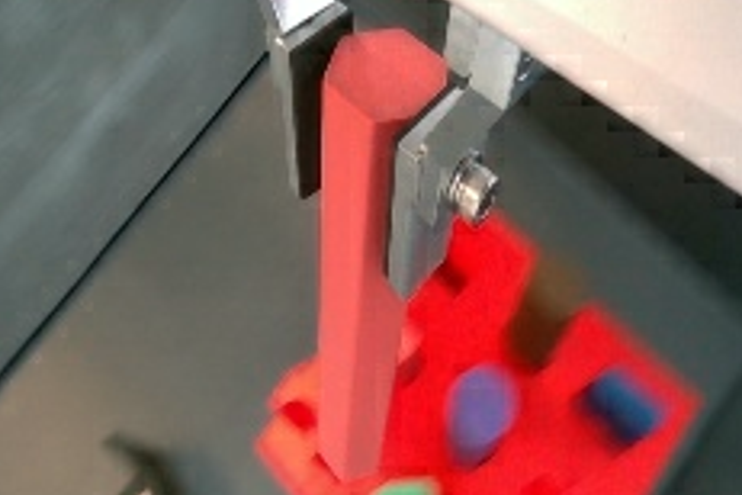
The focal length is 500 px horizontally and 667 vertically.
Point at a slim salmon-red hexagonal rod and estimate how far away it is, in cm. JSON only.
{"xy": [377, 85], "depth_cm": 12.1}
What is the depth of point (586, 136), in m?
0.430
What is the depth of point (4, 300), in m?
0.498
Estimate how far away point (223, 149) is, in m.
0.532
